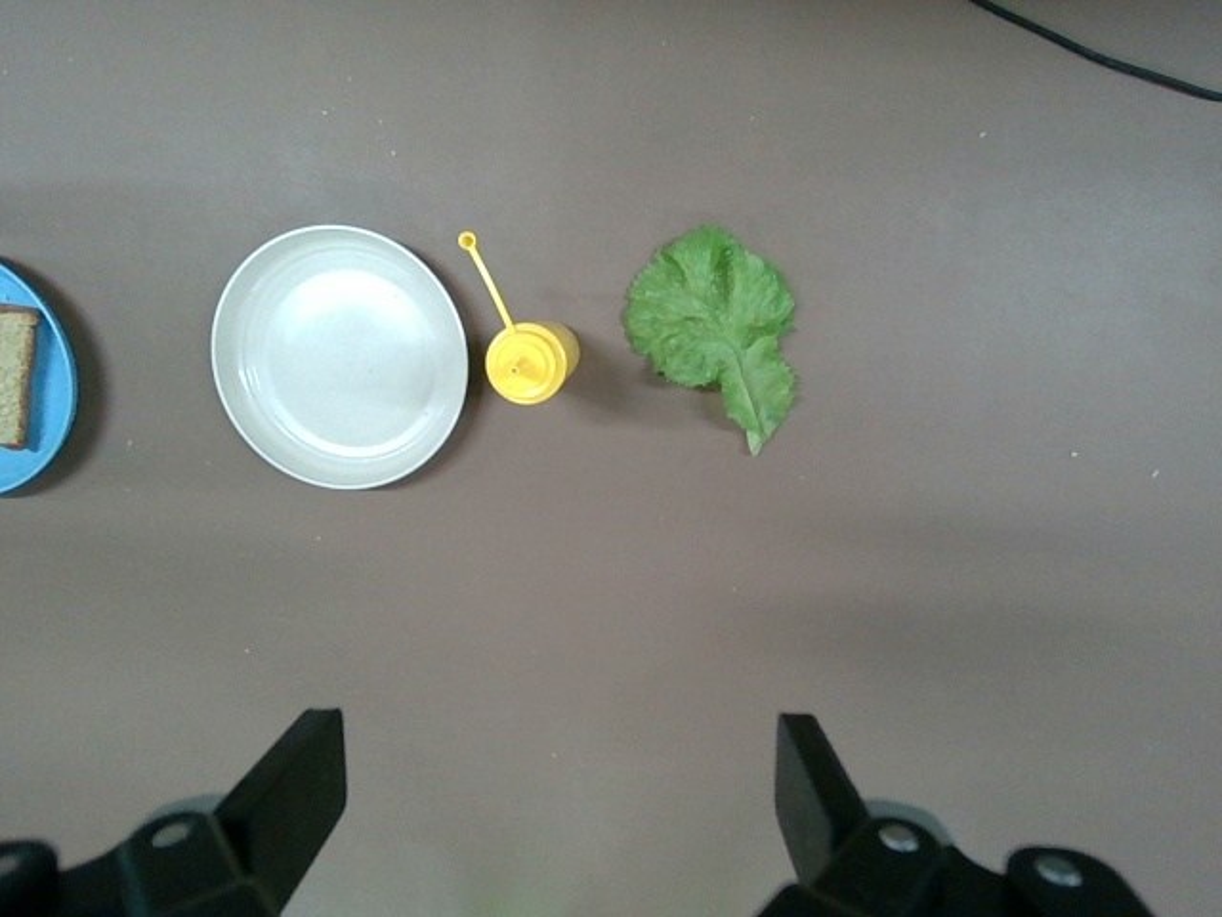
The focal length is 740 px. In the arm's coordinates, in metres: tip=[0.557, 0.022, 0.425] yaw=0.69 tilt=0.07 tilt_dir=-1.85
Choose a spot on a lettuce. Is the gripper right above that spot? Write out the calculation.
Lettuce: at (718, 329)
Spot straight below the gripper: (626, 455)
Gap right in the picture ≈ 0.070 m
Gap up in the picture ≈ 0.096 m
Picture right, in the arm's axes = (cos(yaw), sin(yaw)) = (cos(0.69), sin(0.69)) = (0.771, 0.637)
Picture up, in the arm's axes = (-sin(yaw), cos(yaw)) = (-0.637, 0.771)
Move = gap right × picture right + gap up × picture up = 0.070 × (0.771, 0.637) + 0.096 × (-0.637, 0.771) = (-0.007, 0.119) m
New position = tip + move = (0.557, 0.022) + (-0.007, 0.119) = (0.550, 0.141) m
Length of the move = √((-0.007)² + 0.119²) = 0.119 m
Lined up (within 0.02 m)? 0.119 ≥ 0.02, so no
